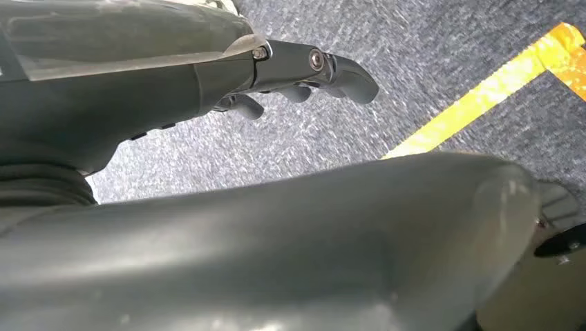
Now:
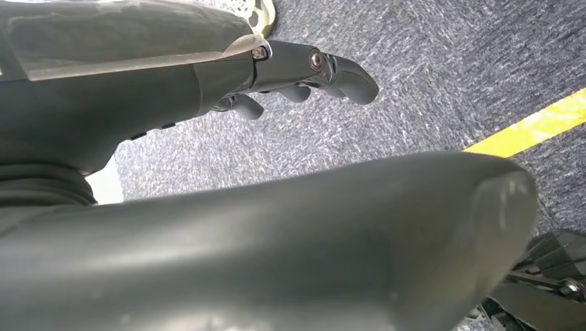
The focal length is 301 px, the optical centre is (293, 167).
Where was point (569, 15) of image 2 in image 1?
out of view
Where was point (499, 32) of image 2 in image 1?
[447, 7]
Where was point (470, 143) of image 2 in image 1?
[435, 113]
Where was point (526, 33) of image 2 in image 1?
[471, 4]
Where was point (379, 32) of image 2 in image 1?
[339, 21]
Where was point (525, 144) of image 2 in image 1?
[485, 107]
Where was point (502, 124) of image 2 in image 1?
[461, 91]
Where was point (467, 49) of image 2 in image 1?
[421, 26]
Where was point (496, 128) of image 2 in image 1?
[457, 96]
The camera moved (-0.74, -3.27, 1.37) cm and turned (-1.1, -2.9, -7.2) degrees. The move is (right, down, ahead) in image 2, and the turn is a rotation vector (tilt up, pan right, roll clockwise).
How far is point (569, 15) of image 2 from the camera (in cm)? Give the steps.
Match in image 1: out of view, so can't triangulate
Estimated depth ≈ 44.8 cm
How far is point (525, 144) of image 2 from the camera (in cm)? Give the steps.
Match in image 1: (485, 107)
Lens distortion: small
With the camera's turn undone = (485, 107) rotated by (1.1, 2.9, 7.2) degrees = (515, 125)
Shift in y = 125 - 144 = -19 px
Pixels from centre = 125 - 167 = -42 px
Depth = (focal length · move down - pixels from centre · move ahead) / shift = (301 · (-3.27) - (-42) · 1.37) / (-19) = (-984.27 - (-57.54)) / (-19) = -926.73 / (-19) = 48.8 cm
